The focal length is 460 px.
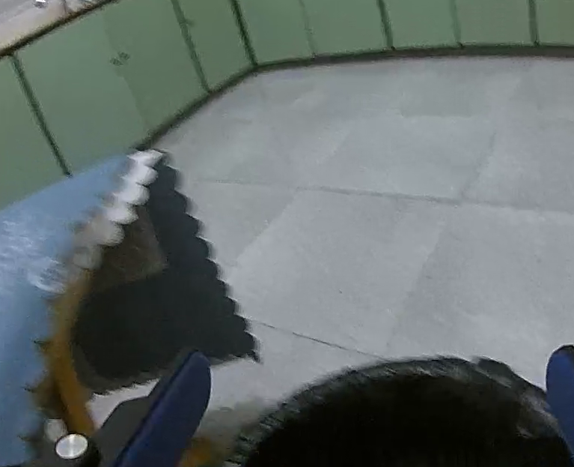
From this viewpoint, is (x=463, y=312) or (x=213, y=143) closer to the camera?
(x=463, y=312)

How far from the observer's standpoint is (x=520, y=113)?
1.30 meters

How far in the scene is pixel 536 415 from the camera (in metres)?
0.31

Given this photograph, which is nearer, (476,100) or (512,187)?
(512,187)

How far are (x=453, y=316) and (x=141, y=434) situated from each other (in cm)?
78.2

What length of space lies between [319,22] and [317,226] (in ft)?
4.93

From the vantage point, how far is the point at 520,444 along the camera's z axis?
319 millimetres

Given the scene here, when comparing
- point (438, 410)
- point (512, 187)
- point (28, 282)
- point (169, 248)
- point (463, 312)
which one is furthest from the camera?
point (512, 187)

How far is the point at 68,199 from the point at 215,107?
6.533 feet

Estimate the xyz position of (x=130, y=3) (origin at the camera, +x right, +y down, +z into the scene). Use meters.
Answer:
(-0.801, -1.077, 1.925)

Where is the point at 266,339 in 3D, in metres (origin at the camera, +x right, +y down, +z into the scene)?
(-0.044, 0.212, 0.908)

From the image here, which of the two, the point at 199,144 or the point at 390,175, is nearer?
the point at 390,175

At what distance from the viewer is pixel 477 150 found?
1201mm

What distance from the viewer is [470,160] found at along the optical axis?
1175 mm

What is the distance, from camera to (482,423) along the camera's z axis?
1.167 ft

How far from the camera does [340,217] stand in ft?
3.81

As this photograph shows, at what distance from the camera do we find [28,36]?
158.1 cm

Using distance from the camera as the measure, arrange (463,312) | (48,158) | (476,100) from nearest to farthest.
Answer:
(463,312) < (476,100) < (48,158)

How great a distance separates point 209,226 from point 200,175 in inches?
15.34

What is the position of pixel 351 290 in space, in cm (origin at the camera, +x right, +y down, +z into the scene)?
(13.1, 11.7, 93.5)

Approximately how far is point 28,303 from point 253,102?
201.6 cm

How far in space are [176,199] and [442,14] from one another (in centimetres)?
175.6

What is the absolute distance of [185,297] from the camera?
64.6 cm
